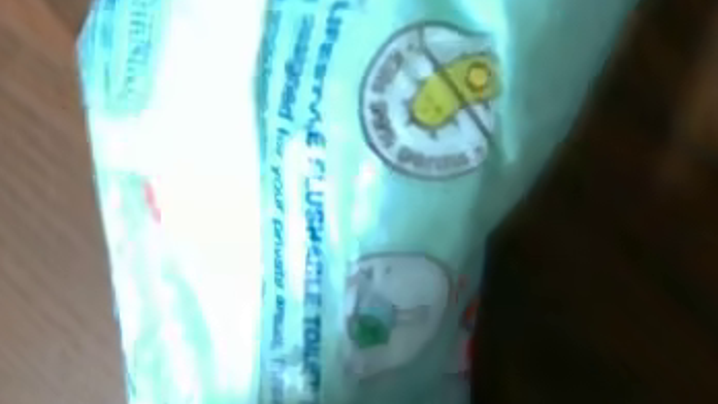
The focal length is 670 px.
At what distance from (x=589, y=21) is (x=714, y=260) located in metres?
0.035

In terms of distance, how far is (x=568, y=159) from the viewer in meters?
0.087

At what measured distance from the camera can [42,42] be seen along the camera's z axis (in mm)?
120

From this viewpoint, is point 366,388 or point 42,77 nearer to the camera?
point 366,388

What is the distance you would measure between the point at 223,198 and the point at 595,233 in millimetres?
48

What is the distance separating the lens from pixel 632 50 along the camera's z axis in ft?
0.271

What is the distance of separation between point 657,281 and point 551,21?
38 mm

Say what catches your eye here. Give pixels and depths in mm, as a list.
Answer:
- pack (327,207): 65 mm

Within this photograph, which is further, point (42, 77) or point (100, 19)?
point (42, 77)

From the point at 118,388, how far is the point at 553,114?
9.7cm

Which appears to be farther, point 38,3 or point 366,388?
point 38,3

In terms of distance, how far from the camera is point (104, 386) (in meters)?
0.126

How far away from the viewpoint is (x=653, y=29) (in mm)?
81

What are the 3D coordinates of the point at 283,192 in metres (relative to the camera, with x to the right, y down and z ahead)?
(-0.007, -0.001, 0.065)

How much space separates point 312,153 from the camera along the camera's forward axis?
0.211ft

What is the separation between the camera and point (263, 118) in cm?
6.5

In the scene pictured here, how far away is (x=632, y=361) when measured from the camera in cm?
8.7

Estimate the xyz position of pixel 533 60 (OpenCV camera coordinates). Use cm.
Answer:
(1.6, -1.3, 6.5)
